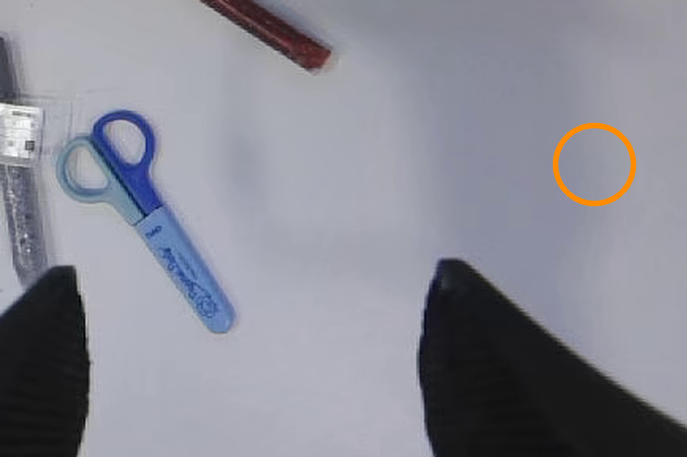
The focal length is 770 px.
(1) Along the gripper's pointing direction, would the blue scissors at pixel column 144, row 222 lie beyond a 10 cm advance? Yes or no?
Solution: Yes
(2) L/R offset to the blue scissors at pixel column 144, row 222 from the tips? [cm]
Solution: Left 4.8 cm
